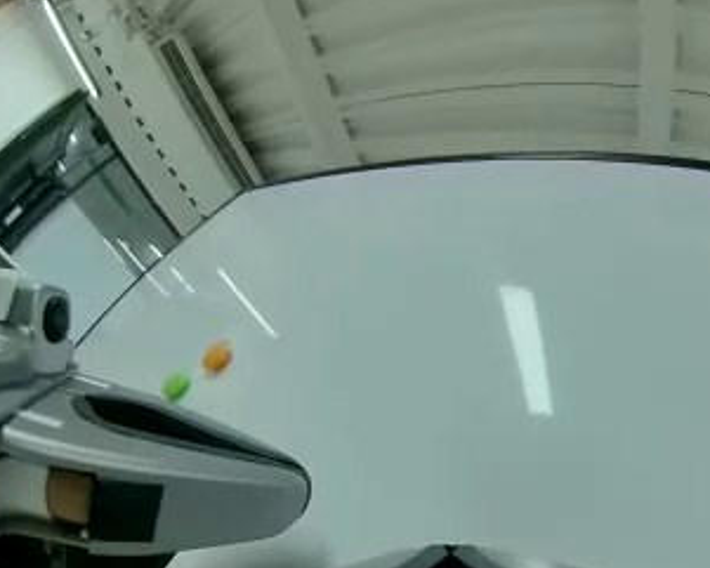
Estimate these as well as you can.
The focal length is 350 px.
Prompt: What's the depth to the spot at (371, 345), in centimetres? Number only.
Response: 23.1

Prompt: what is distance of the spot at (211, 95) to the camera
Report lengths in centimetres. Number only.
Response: 256.0

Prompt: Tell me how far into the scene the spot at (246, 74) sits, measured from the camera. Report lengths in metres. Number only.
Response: 2.377

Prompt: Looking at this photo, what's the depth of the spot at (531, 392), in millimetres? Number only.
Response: 148

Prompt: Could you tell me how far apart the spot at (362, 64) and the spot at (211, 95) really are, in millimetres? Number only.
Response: 1281

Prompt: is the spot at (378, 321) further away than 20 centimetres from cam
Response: yes

